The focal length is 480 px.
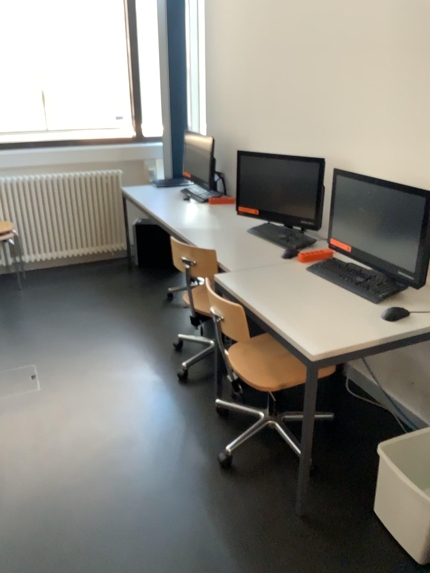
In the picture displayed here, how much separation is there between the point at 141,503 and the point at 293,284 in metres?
1.12

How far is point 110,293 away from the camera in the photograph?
385 centimetres

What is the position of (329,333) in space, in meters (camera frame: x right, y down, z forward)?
(0.42, 0.19, 1.73)

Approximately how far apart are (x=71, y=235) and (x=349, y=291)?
299cm

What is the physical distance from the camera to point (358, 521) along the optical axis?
6.04 ft

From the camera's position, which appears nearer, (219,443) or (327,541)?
(327,541)

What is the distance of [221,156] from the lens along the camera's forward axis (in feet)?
12.6

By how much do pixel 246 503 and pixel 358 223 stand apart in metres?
1.28

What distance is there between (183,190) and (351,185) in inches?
84.3

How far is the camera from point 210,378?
2717 millimetres

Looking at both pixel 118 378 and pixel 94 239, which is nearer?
pixel 118 378

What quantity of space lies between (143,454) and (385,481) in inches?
40.9

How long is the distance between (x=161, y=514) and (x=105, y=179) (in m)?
3.18

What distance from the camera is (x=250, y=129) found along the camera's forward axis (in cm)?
337

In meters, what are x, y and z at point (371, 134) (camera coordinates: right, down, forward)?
(0.75, -0.70, 2.29)

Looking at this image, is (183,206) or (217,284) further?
(183,206)

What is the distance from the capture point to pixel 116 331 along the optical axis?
326 cm

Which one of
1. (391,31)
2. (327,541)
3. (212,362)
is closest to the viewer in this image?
(327,541)

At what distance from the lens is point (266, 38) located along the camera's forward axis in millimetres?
2982

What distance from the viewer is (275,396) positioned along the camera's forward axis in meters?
2.51

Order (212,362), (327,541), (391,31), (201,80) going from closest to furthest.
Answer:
(327,541) → (391,31) → (212,362) → (201,80)

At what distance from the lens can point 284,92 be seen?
2.90 m

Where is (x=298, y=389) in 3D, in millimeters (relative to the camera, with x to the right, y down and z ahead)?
(432, 563, 2475)
